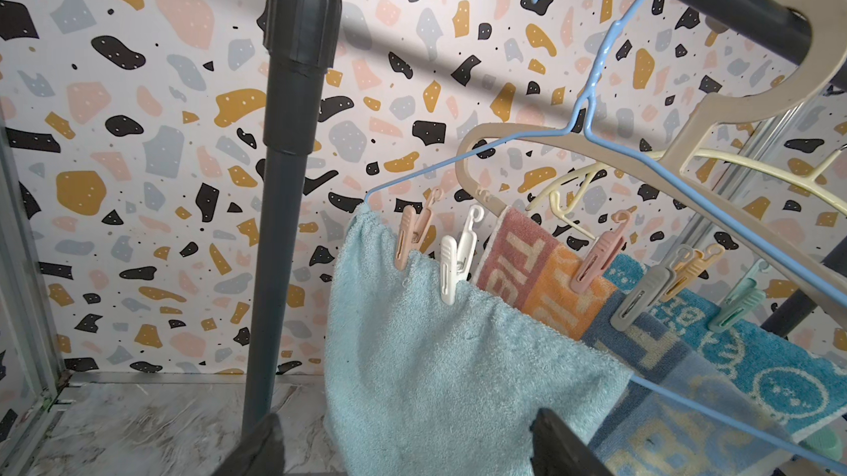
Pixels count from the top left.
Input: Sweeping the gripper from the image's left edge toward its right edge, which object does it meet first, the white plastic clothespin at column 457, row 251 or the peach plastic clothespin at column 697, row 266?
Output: The white plastic clothespin.
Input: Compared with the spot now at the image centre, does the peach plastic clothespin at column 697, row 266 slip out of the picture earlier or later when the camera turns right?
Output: Later.
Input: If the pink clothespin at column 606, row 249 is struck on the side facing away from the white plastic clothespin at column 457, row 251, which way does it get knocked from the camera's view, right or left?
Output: Left.
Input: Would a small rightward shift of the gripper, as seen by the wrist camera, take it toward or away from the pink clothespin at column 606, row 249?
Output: Toward.
